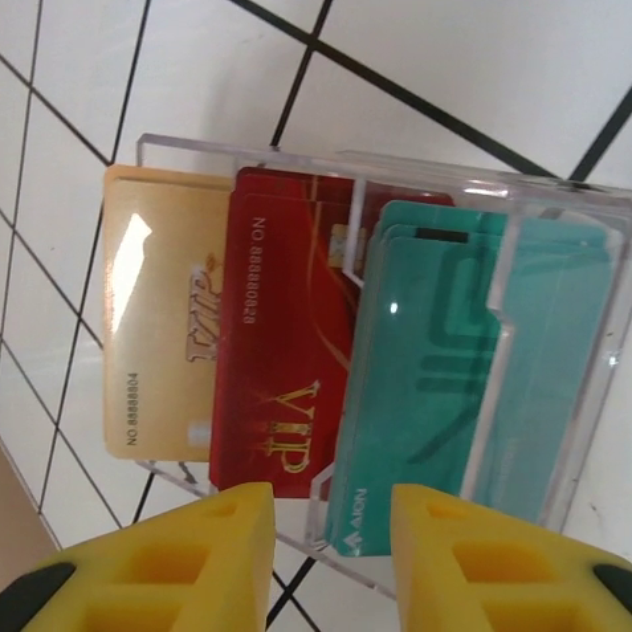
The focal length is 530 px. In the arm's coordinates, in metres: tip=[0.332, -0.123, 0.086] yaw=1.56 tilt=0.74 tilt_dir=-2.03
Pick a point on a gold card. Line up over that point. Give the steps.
Gold card: pixel (163, 217)
Going straight down, the gripper lands at: (441, 438)
Gap right in the picture ≈ -0.069 m
Gap up in the picture ≈ 0.052 m
Picture right, in the arm's axes = (cos(yaw), sin(yaw)) = (cos(1.56), sin(1.56)) = (0.011, 1.000)
Picture up, in the arm's axes = (-sin(yaw), cos(yaw)) = (-1.000, 0.011)
Move = gap right * picture right + gap up * picture up = -0.069 * (0.011, 1.000) + 0.052 * (-1.000, 0.011) = (-0.053, -0.068) m
New position = tip + move = (0.332, -0.123) + (-0.053, -0.068) = (0.279, -0.191) m
Length of the move = sqrt((-0.053)^2 + (-0.068)^2) = 0.086 m
Lined up before the move (within 0.02 m)? 0.086 >= 0.02, so no
